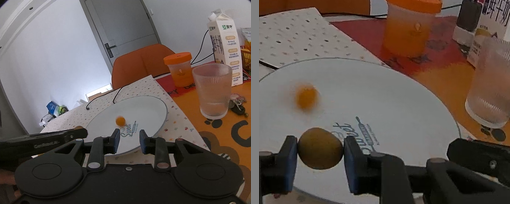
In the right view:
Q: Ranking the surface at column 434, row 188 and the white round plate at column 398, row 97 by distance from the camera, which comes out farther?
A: white round plate at column 398, row 97
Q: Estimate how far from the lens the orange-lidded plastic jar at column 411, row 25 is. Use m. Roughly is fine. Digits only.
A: 0.44
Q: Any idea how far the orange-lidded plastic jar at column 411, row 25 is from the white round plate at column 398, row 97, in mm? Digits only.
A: 173
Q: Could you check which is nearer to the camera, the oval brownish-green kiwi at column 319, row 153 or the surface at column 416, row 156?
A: oval brownish-green kiwi at column 319, row 153
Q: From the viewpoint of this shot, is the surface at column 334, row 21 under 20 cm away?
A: No
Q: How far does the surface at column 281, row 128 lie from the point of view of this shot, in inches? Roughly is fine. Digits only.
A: 10
